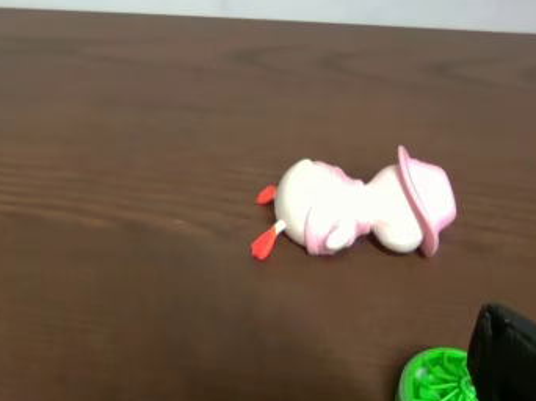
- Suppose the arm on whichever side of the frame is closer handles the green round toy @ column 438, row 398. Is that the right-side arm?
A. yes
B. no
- A. yes
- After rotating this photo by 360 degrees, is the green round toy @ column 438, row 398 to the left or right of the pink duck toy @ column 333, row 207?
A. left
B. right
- B. right
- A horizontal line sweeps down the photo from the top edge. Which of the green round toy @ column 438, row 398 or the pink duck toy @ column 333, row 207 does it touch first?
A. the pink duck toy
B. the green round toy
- A. the pink duck toy
